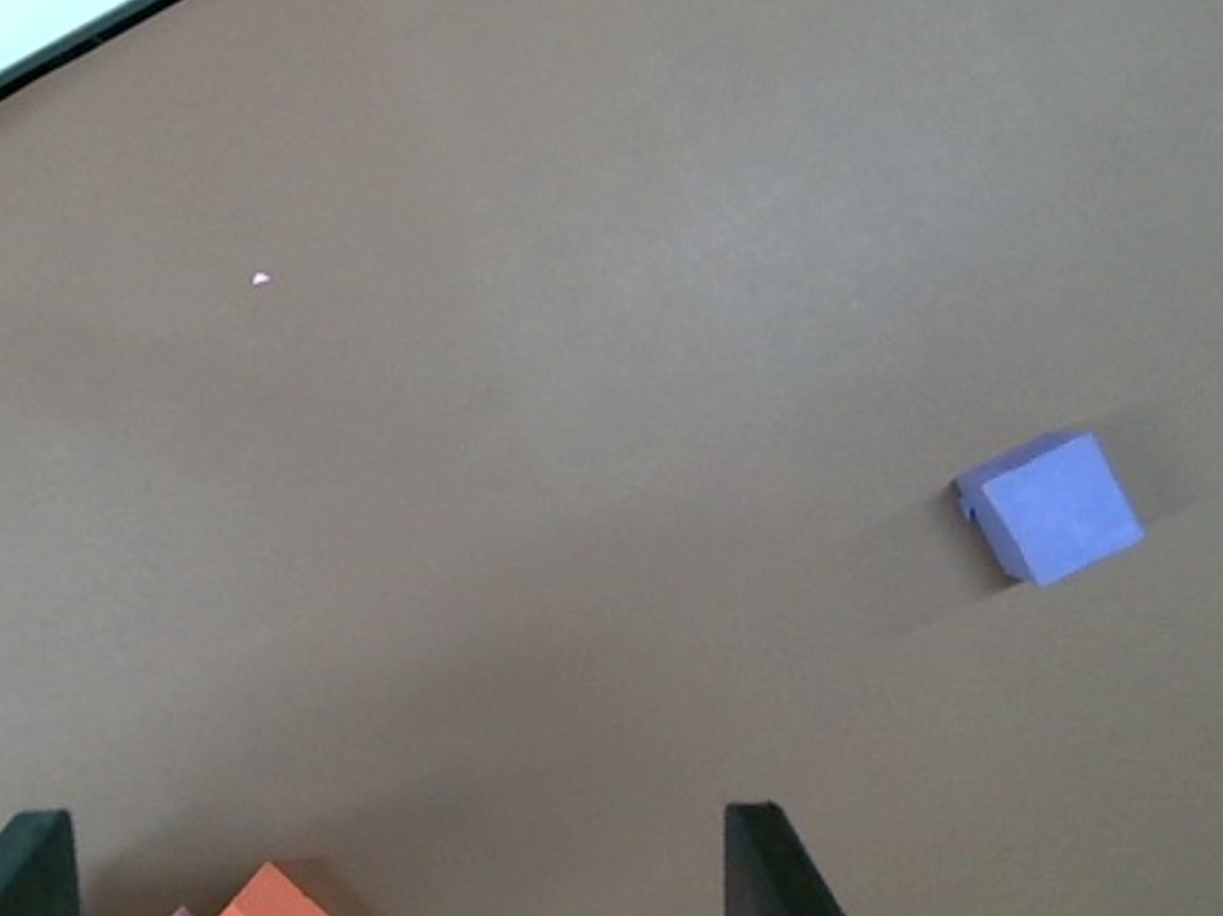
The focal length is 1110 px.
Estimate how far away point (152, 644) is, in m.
0.708
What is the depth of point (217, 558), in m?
0.700
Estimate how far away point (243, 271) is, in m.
0.693
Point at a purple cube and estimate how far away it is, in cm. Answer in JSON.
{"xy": [1048, 502], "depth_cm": 56.7}
